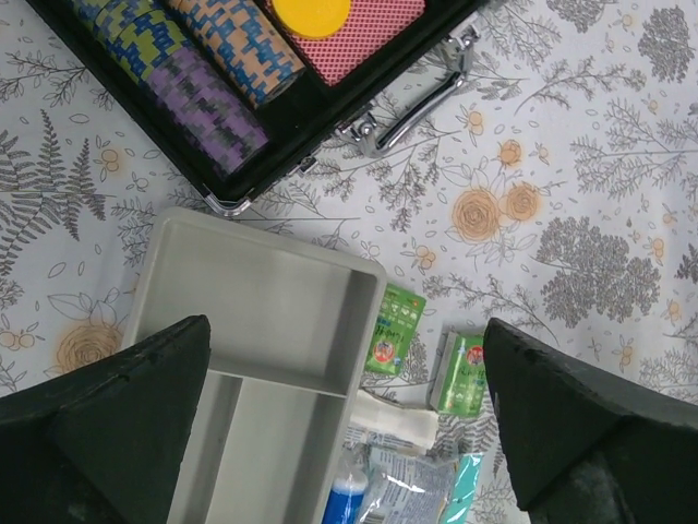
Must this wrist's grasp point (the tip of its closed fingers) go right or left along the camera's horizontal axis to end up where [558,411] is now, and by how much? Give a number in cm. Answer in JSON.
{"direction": "right", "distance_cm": 4.4}

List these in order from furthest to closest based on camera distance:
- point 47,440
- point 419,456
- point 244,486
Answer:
point 419,456
point 244,486
point 47,440

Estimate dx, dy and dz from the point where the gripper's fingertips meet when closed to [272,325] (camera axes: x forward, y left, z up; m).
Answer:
(0.168, 0.050, -0.023)

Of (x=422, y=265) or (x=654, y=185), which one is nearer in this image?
(x=422, y=265)

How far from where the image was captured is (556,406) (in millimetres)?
94

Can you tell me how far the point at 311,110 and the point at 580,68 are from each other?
23.0cm

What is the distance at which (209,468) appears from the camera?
0.310 meters

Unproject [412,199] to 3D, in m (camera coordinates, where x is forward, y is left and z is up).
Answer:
(0.340, -0.046, 0.045)

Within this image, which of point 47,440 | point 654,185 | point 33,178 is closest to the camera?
point 47,440

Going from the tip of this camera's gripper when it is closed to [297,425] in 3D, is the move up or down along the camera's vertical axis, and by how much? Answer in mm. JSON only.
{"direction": "down", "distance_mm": 93}

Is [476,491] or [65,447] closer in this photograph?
[65,447]

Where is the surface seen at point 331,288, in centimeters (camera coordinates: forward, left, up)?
(32.7, 1.3, -1.9)

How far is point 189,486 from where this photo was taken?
0.307 metres

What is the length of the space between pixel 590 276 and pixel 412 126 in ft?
0.644

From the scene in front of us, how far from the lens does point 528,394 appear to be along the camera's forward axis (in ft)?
0.355

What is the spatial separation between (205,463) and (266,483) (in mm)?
45

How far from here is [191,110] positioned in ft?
0.837

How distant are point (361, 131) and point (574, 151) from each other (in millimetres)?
191

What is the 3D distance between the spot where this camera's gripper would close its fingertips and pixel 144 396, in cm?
6.4

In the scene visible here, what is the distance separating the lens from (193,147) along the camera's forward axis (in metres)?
0.270

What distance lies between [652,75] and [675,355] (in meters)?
0.243

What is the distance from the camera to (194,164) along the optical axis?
0.273 metres

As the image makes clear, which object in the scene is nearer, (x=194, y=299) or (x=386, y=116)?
(x=194, y=299)

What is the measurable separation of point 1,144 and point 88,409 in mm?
265

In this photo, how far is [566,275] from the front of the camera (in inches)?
14.91

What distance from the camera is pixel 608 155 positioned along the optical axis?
383 millimetres

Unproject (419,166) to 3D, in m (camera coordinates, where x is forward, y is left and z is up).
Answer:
(0.340, -0.051, 0.069)
